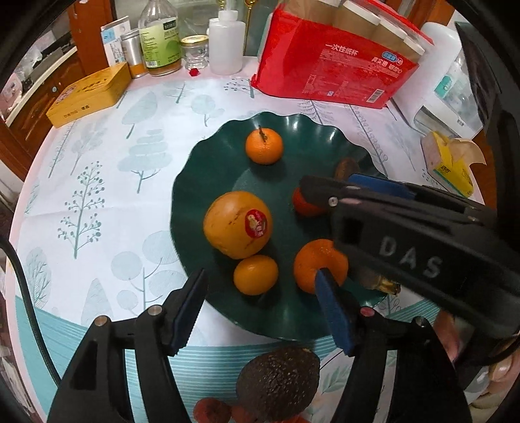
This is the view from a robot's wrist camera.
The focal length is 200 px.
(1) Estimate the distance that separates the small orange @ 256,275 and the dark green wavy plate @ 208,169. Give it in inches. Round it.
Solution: 4
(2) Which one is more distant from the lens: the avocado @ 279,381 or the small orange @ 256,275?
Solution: small orange
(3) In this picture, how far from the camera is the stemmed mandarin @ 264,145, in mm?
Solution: 187
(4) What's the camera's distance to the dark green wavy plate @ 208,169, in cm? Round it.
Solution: 19
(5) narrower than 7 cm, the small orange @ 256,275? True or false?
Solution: True
